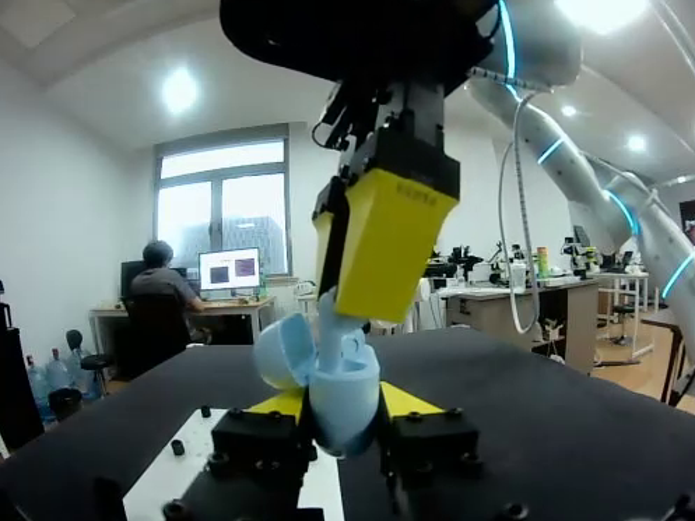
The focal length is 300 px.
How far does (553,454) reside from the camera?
149 millimetres

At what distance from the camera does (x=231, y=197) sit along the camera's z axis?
2.865 m

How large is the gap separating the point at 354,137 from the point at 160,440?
1.013 feet

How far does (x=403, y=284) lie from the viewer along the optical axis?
78 millimetres

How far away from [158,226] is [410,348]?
323.8 cm

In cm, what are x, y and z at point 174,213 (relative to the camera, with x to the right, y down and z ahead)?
(-191.0, -54.7, 282.5)

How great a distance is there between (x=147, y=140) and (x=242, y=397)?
3.200m

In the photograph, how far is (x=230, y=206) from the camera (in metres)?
2.861

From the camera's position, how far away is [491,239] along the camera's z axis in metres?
2.832

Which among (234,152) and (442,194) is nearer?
(442,194)

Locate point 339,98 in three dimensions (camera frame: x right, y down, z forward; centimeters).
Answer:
(-0.4, -7.8, 12.7)

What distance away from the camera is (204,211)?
2.843 metres

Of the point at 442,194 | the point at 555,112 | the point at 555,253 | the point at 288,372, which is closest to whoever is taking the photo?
the point at 442,194

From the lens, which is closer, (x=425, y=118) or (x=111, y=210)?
(x=425, y=118)

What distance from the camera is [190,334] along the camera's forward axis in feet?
4.872

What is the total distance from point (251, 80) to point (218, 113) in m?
0.594

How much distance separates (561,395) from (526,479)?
15.6 centimetres

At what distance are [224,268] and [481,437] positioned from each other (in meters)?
2.380

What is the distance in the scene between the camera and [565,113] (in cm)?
213.1

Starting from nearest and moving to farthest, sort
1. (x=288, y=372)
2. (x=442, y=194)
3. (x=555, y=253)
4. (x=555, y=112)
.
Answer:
(x=442, y=194) < (x=288, y=372) < (x=555, y=112) < (x=555, y=253)

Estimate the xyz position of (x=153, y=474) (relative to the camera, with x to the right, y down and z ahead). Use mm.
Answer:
(-153, 166, 146)

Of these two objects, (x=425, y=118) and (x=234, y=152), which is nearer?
(x=425, y=118)

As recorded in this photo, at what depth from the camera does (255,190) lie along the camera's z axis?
2.880m
